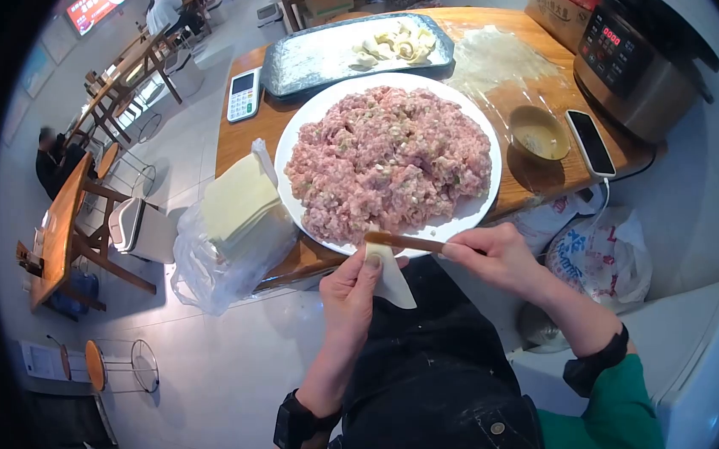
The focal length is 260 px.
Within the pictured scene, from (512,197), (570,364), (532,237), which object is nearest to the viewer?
(570,364)

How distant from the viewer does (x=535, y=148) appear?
1.174 ft

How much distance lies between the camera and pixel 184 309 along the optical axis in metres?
1.148

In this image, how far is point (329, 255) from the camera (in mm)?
367

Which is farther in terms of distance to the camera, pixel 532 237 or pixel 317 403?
pixel 532 237

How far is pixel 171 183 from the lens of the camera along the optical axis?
1.608 meters

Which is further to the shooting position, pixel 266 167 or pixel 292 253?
pixel 292 253

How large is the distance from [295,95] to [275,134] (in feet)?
0.300

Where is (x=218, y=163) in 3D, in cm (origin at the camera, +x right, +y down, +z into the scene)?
(-28.8, -12.3, 46.6)

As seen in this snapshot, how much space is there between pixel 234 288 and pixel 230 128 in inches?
13.76

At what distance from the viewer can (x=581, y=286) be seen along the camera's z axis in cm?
67.9

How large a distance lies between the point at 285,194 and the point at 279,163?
0.062 meters

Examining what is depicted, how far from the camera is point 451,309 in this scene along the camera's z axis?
1.392ft

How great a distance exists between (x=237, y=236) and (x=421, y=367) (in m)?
0.326

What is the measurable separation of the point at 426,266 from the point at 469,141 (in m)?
0.249

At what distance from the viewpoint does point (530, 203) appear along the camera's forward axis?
356 mm

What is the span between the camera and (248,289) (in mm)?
353

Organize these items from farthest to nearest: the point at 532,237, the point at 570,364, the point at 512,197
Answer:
the point at 532,237
the point at 512,197
the point at 570,364

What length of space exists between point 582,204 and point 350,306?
830 mm

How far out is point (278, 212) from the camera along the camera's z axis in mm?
323

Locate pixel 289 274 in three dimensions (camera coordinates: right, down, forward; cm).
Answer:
(-10.2, 7.1, 36.6)

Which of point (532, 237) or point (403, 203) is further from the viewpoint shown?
point (532, 237)

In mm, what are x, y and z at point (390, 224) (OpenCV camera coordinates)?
(40, 0, 339)
